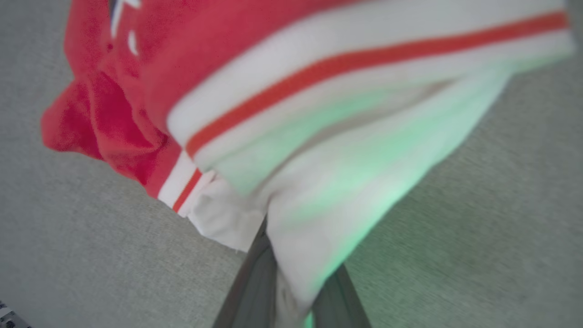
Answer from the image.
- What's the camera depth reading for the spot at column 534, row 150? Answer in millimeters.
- The spot at column 534, row 150 has a depth from the camera of 121 mm.
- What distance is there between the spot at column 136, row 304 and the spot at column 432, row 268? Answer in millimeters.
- The vector from the spot at column 136, row 304 to the spot at column 432, row 268 has a length of 167 mm.
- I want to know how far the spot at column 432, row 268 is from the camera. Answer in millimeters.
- The range from the camera to the spot at column 432, row 268 is 116 mm.
